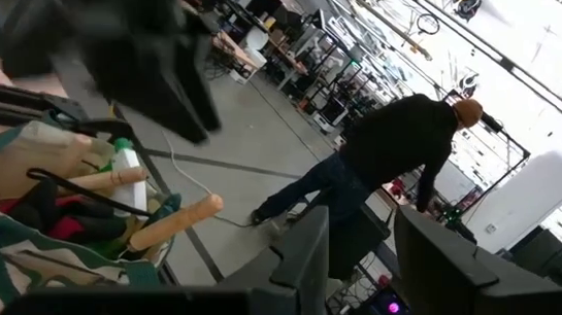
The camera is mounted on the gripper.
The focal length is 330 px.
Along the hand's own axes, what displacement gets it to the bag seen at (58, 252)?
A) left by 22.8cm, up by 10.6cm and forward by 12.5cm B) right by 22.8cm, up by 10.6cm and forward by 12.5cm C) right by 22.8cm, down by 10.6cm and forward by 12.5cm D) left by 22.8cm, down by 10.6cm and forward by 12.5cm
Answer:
D) left by 22.8cm, down by 10.6cm and forward by 12.5cm
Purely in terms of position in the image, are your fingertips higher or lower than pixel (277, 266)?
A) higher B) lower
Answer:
A) higher
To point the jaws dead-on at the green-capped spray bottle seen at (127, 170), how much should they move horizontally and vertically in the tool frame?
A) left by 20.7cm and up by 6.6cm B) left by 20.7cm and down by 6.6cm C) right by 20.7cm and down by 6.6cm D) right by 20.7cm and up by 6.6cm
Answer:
B) left by 20.7cm and down by 6.6cm
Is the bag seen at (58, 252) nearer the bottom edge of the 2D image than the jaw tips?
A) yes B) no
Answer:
A) yes
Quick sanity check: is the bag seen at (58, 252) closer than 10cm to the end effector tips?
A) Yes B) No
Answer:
B) No
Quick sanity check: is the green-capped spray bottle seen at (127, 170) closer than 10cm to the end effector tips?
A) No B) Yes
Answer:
A) No
